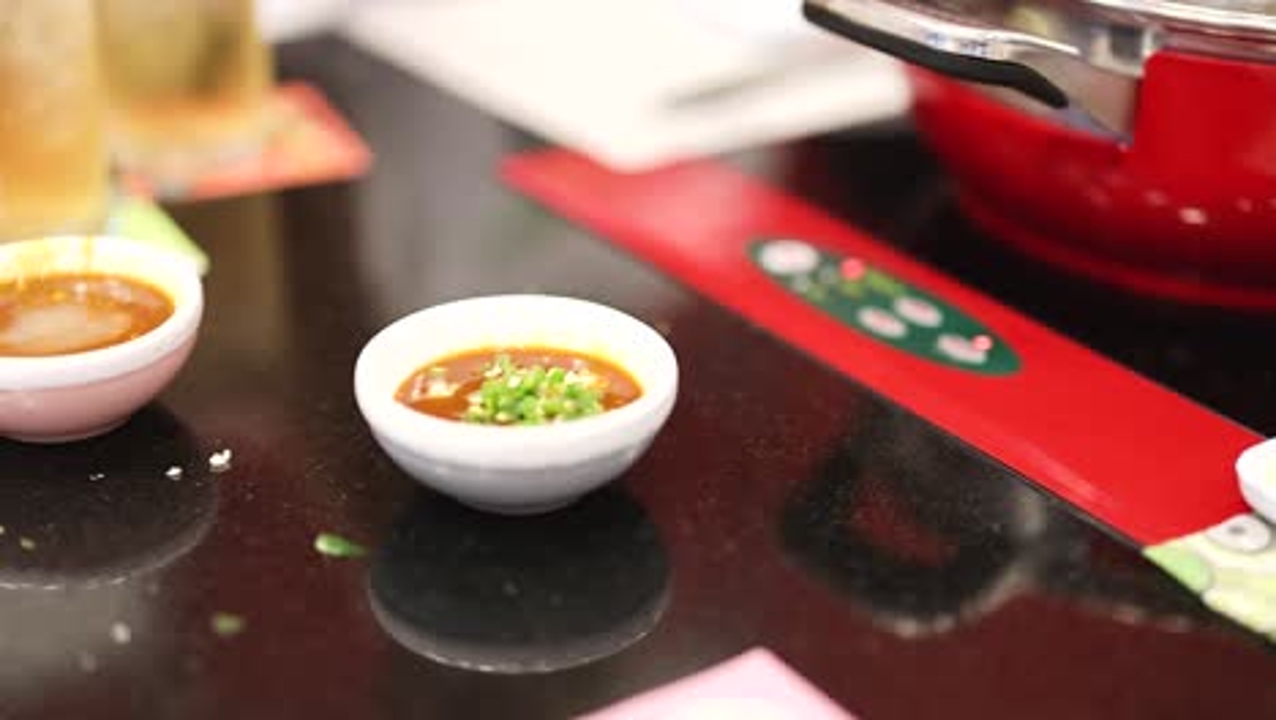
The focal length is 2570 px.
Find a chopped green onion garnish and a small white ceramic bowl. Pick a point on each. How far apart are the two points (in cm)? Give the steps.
Chopped green onion garnish: pixel (533, 394), depth ≈ 76.5 cm
Small white ceramic bowl: pixel (522, 448), depth ≈ 73.1 cm
Difference in the image plane ≈ 1.5 cm
Depth difference = 76.5 - 73.1 = 3.4 cm
Straight-line distance = √(difference in the image plane² + depth difference²) = √(1.5² + 3.4²) = 3.7 cm
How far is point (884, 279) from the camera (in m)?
0.956
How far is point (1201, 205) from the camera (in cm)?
87.8
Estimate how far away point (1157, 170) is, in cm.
87.7
